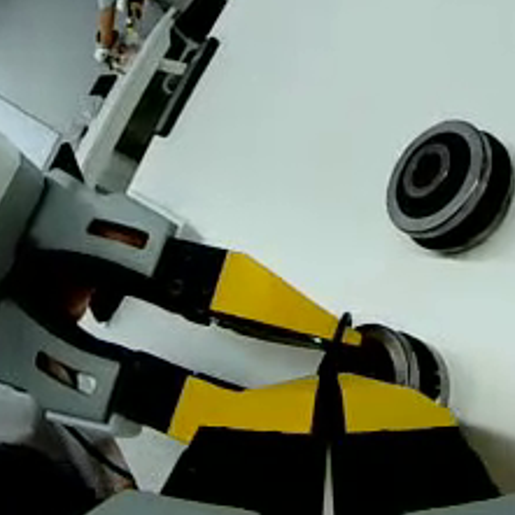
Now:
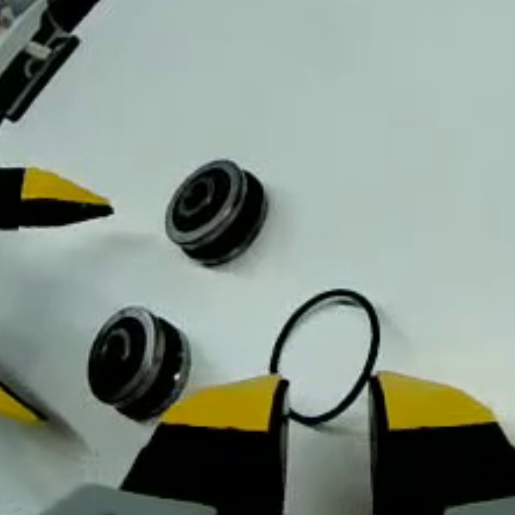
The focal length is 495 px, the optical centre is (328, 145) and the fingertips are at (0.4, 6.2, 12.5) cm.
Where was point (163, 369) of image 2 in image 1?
[424, 392]
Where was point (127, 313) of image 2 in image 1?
[368, 334]
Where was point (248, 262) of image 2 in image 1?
[498, 244]
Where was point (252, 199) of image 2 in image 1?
[499, 166]
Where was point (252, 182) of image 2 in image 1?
[495, 145]
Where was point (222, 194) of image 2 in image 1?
[461, 164]
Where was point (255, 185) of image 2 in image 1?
[498, 148]
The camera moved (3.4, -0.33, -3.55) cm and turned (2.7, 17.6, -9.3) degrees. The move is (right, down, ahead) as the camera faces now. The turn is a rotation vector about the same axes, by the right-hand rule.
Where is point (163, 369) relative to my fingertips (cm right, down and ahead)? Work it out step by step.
Same point in image 1: (424, 392)
Lens distortion: too large to triangulate
Depth by eye ≈ 15.4 cm
Right of the camera ≈ -5.8 cm
Down from the camera ≈ 7.9 cm
Offset = (right, down, depth) − fingertips = (-5.8, 7.9, 15.4) − (0.4, 6.2, 12.5) = (-6.2, 1.7, 2.9) cm
Would closing now pinch that exact spot? no
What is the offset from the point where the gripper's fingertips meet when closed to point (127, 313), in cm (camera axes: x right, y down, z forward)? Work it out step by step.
Same point in image 1: (368, 334)
Lens distortion: too large to triangulate
Depth by eye ≈ 17.3 cm
Right of the camera ≈ -7.8 cm
Down from the camera ≈ 6.5 cm
Offset = (right, down, depth) − fingertips = (-7.8, 6.5, 17.3) − (0.4, 6.2, 12.5) = (-8.2, 0.3, 4.8) cm
Would closing now pinch that exact spot? no
